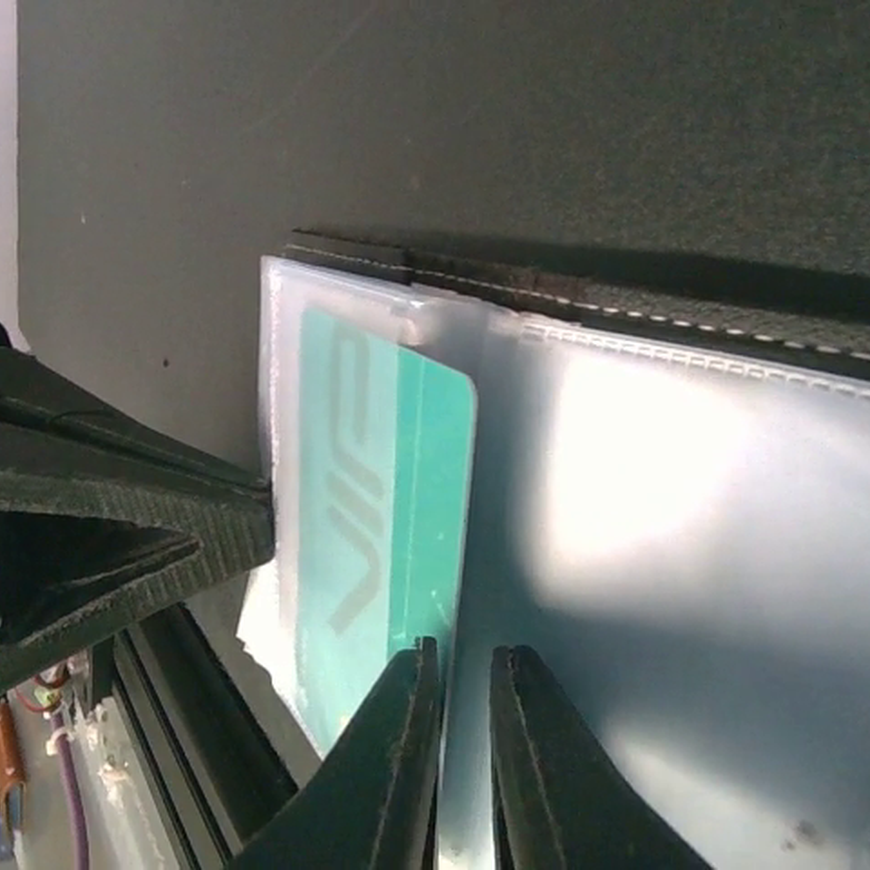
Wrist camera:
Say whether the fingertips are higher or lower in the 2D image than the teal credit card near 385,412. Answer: lower
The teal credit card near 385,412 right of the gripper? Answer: no
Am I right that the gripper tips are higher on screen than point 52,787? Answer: yes
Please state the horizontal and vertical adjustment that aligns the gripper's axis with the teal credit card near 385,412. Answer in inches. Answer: left: 0.5 in, up: 1.0 in
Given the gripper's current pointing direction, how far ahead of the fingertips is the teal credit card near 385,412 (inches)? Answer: 1.2 in
